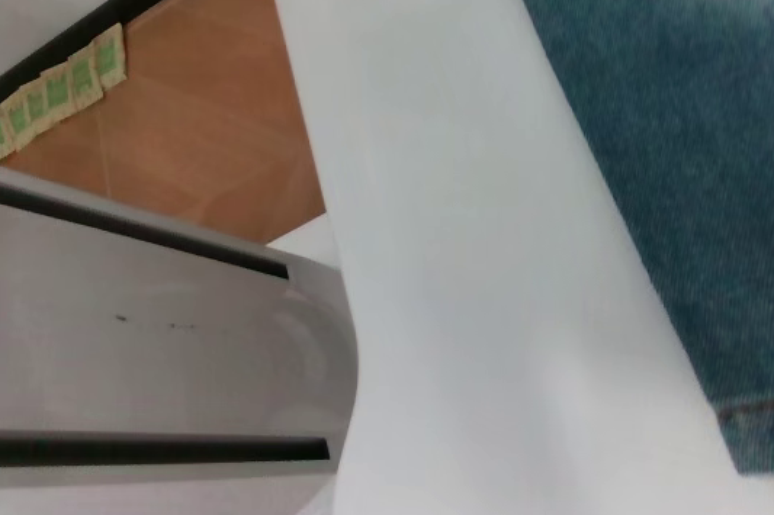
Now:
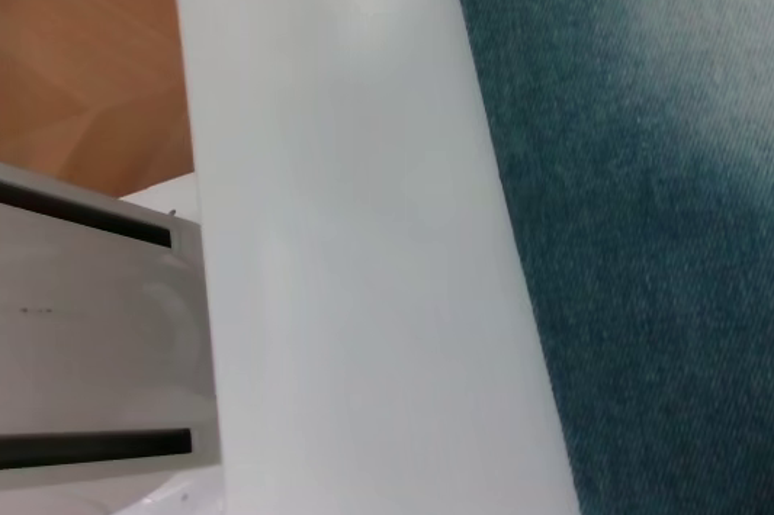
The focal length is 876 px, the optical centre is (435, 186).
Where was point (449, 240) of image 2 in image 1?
[514, 112]
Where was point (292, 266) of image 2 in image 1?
[394, 162]
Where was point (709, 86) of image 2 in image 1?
out of view
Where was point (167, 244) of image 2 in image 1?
[286, 277]
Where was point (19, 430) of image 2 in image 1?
[183, 432]
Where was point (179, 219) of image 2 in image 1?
[294, 255]
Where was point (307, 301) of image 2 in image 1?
[409, 185]
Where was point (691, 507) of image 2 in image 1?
[737, 263]
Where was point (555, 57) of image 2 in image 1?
out of view
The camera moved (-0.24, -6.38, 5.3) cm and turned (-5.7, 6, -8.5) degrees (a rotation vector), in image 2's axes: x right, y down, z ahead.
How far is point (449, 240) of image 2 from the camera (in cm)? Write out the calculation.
In image 1: (514, 112)
Lens distortion: small
Corrected for the turn = (514, 112) rotated by (5.7, -6, 8.5) degrees = (439, 30)
Shift in y = 30 − 240 = -210 px
Pixels from centre = 30 − 186 = -156 px
Depth = (focal length × move down − pixels from centre × move ahead) / shift = (876 × (-6.38) − (-156) × 5.3) / (-210) = (-5588.88 − (-826.8)) / (-210) = -4762.08 / (-210) = 22.7 cm
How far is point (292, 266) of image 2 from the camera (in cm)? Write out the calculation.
In image 1: (394, 162)
Lens distortion: small
Corrected for the turn = (394, 162) rotated by (5.7, -6, 8.5) degrees = (311, 61)
Shift in y = 61 − 266 = -205 px
Pixels from centre = 61 − 186 = -125 px
Depth = (focal length × move down − pixels from centre × move ahead) / shift = (876 × (-6.38) − (-125) × 5.3) / (-205) = (-5588.88 − (-662.5)) / (-205) = -4926.38 / (-205) = 24.0 cm
